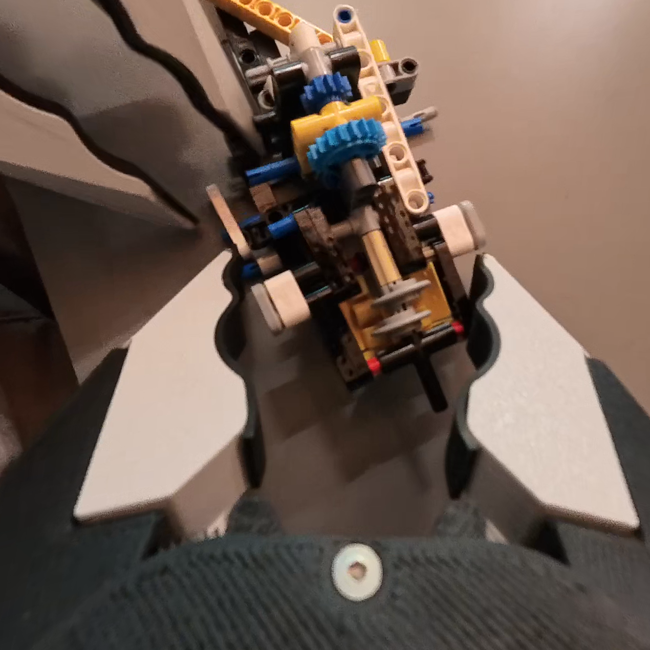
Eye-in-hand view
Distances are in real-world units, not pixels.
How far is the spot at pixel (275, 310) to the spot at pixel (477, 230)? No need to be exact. It's about 6 centimetres.
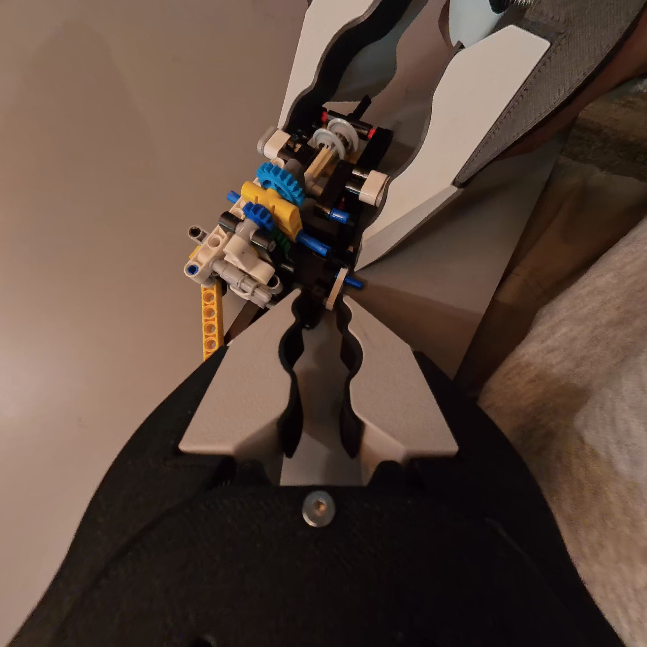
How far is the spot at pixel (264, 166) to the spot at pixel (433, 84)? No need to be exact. It's about 15 centimetres.
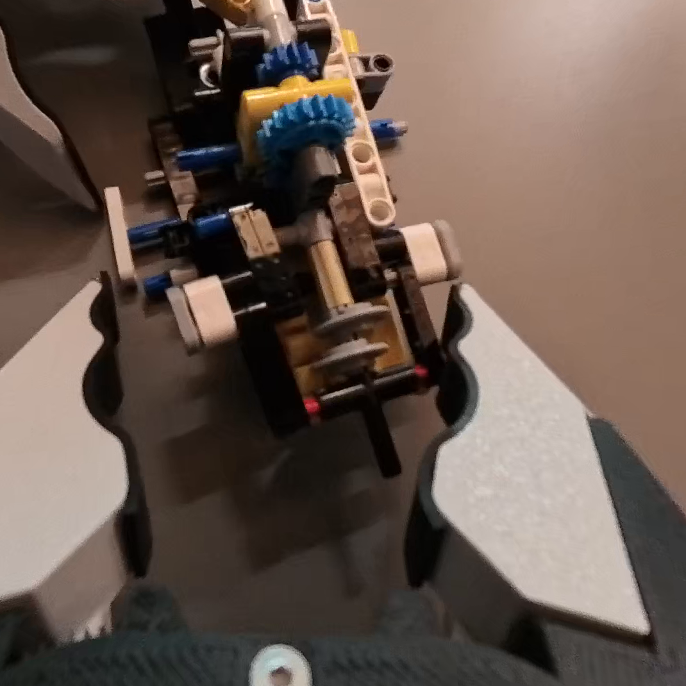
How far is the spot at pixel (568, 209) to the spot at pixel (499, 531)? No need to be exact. It's about 15 centimetres.
